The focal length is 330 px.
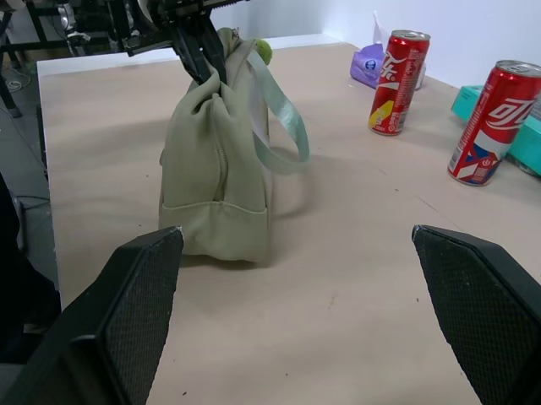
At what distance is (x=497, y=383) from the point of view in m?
0.066

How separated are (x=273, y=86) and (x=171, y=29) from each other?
107 mm

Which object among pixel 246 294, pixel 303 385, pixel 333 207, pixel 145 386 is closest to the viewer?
pixel 145 386

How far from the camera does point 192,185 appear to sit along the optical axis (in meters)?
0.257

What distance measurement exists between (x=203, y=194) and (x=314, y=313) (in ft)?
0.427

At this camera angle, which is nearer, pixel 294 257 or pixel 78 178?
pixel 294 257

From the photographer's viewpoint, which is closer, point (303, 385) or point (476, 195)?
point (303, 385)

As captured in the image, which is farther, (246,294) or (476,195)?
(476,195)

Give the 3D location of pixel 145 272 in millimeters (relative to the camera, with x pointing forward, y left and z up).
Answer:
(73, 27, -15)

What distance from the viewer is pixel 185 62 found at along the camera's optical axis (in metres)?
0.268

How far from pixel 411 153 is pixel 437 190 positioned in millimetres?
86

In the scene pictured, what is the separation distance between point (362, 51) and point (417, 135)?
10.04 inches

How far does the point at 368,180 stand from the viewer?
1.377ft

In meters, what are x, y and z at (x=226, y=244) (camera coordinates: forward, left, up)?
(0.280, 0.036, -0.035)

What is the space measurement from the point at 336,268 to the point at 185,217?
14.3 cm

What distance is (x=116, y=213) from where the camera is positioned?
0.353m

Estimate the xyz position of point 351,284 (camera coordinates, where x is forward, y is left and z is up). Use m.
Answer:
(0.294, -0.072, -0.073)

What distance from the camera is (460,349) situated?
3.09 inches

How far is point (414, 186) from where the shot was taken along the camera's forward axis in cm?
41.8

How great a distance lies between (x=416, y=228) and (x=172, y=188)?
0.196 meters

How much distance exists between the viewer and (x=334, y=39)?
3.096 feet

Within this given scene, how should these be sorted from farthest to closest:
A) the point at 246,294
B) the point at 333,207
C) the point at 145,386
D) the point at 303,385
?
1. the point at 333,207
2. the point at 246,294
3. the point at 303,385
4. the point at 145,386

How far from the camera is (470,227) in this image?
364 mm
